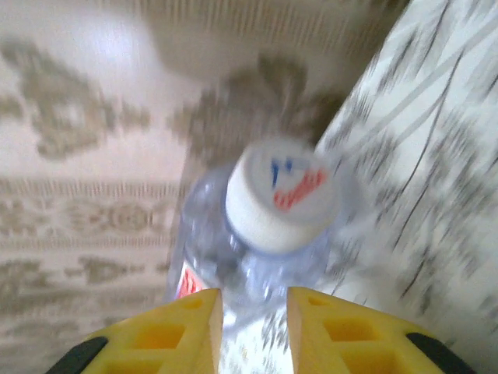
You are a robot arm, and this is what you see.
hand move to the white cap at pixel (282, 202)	Right by 0.8 cm / up by 3.2 cm / forward by 0.5 cm
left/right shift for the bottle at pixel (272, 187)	Right by 0.5 cm
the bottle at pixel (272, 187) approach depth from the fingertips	0.8 cm
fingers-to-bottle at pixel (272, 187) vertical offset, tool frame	Up by 3.5 cm
